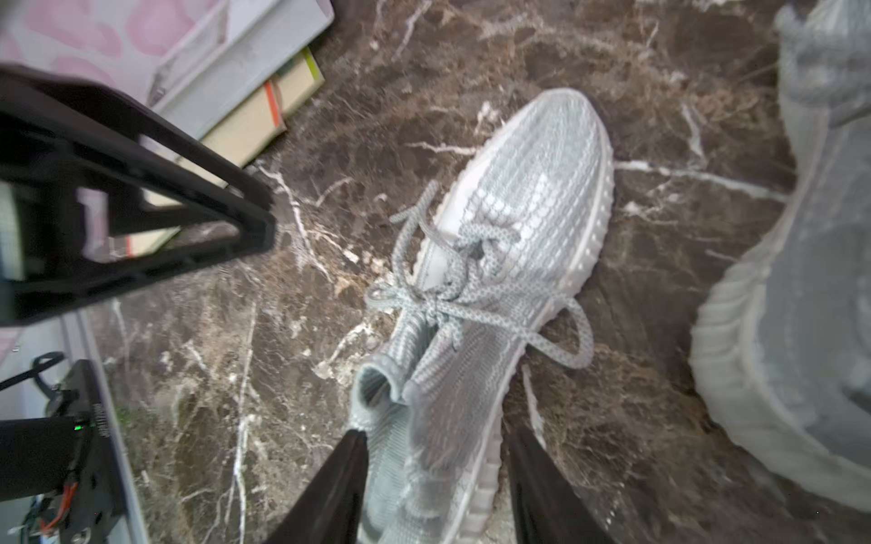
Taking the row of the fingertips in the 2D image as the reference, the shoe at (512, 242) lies above it.
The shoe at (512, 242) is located 3.7 inches from the end effector's fingertips.
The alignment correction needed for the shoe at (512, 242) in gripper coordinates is 1.5 inches to the right and 1.3 inches up.
